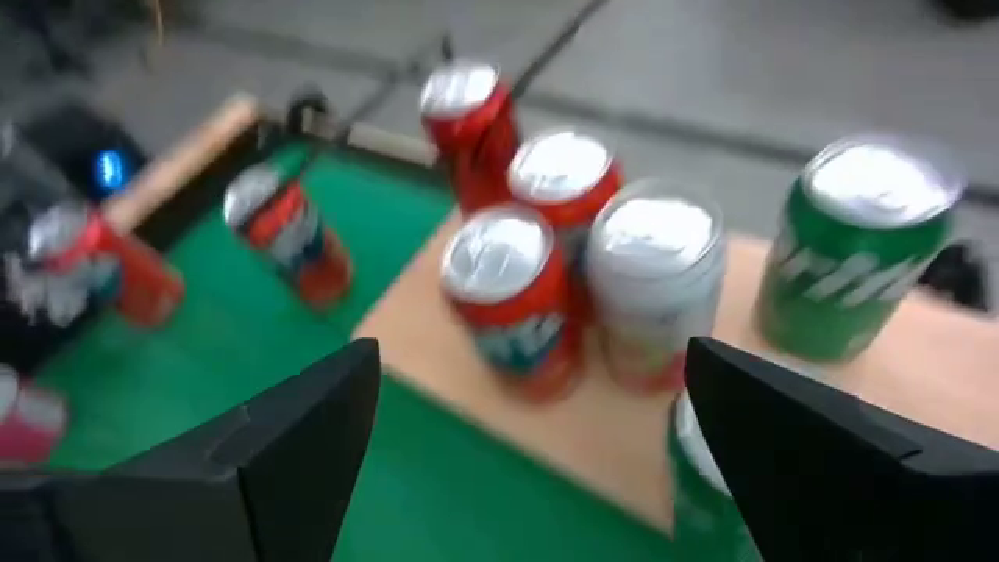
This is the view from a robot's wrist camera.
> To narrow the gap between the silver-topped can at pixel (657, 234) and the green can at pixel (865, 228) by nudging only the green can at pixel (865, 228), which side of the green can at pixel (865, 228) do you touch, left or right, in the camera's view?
right
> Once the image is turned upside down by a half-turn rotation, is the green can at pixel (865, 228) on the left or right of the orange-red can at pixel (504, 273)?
left
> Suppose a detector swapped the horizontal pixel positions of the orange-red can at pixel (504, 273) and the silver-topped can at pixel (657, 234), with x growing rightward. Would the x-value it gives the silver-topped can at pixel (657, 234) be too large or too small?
too small
